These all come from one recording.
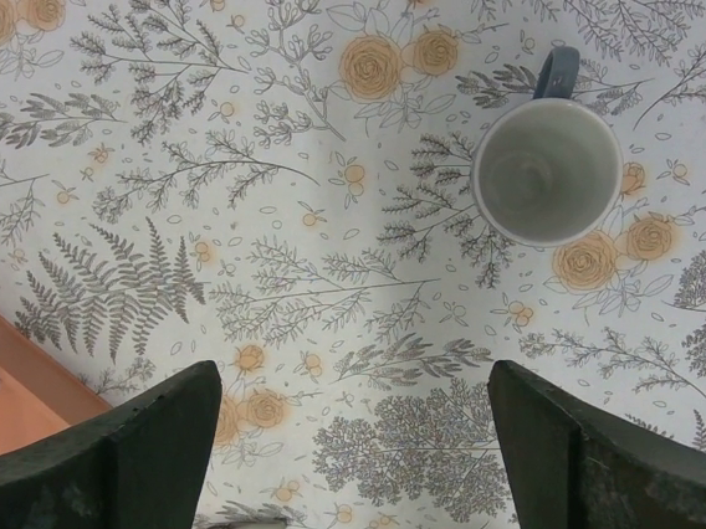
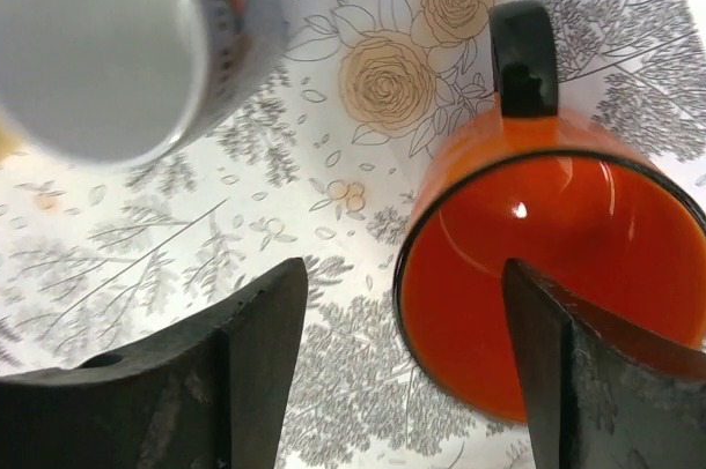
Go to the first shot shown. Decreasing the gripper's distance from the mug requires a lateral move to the right.
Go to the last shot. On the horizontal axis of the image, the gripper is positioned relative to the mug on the right.
